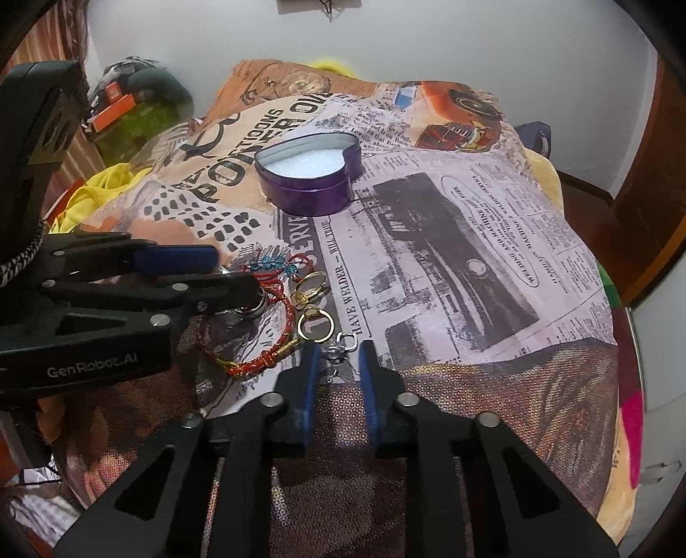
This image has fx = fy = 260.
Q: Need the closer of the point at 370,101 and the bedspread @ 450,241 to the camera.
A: bedspread @ 450,241
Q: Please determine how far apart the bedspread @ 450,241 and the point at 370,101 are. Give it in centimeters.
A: 39.4
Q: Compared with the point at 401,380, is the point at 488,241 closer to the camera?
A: no
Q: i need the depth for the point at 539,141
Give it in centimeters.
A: 85.4
